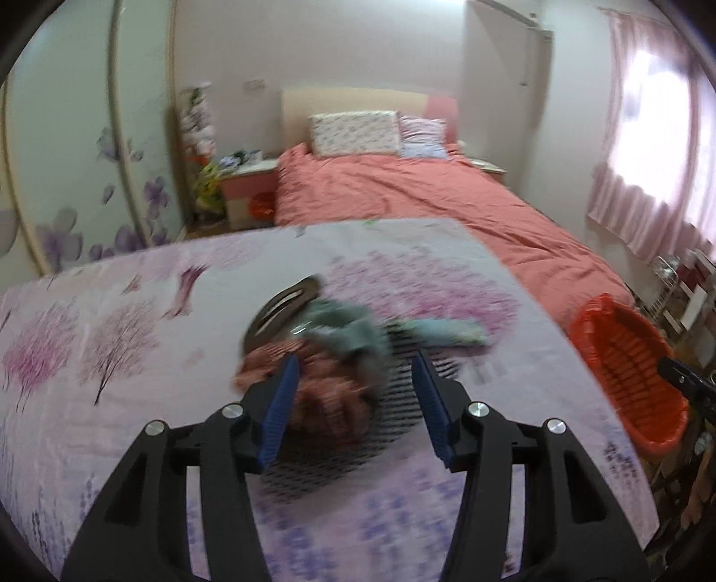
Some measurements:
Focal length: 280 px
Give the depth of the surface at (439, 293) relative to the camera.

about 0.298 meters

What's the distance to the light blue packet near (448, 334) from the camera position?

about 0.233 meters

Can you tell if the crumpled reddish wrapper is closer to the camera than the surface at (534, 199)? Answer yes or no.

yes

Locate a nightstand with one point.

(251, 179)

